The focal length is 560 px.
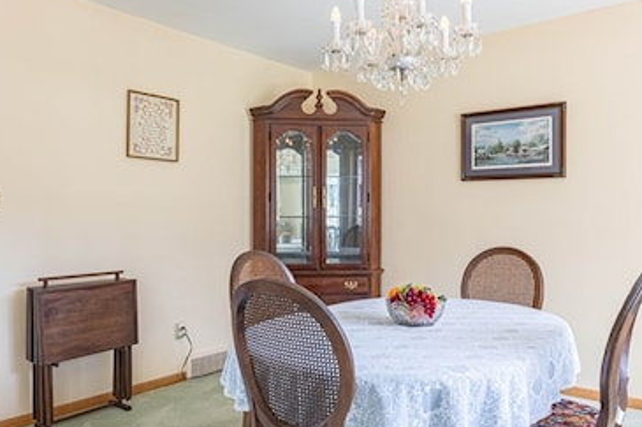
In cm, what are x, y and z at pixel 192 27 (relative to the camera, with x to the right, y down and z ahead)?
(-83, -120, 371)

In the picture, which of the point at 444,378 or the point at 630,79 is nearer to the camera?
the point at 444,378

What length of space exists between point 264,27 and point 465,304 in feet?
7.33

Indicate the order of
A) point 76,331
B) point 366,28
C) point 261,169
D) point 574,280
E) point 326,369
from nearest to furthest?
point 326,369 → point 366,28 → point 76,331 → point 574,280 → point 261,169

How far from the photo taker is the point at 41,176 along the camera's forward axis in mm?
3058

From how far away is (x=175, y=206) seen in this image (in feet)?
12.4

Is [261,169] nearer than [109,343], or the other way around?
[109,343]

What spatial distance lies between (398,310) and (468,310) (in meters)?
0.49

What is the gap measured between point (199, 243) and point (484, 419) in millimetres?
2772

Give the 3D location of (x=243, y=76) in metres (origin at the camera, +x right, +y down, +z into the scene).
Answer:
(-0.58, -1.01, 4.24)

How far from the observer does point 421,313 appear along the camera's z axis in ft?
6.61

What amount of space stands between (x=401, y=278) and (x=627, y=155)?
1671 millimetres

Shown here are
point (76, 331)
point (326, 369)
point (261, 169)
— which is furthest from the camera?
point (261, 169)

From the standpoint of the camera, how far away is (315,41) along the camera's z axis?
3979 millimetres

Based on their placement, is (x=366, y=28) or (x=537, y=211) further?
(x=537, y=211)

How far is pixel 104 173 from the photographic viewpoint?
11.0 feet

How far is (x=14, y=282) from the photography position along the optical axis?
2.94m

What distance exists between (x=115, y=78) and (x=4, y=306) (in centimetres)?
146

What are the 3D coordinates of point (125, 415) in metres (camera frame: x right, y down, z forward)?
(-1.11, 1.15, 3.09)

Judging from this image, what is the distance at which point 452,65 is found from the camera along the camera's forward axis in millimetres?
2359

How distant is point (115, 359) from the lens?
10.7ft

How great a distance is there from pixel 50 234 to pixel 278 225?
61.7 inches

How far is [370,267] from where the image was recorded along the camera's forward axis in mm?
4093
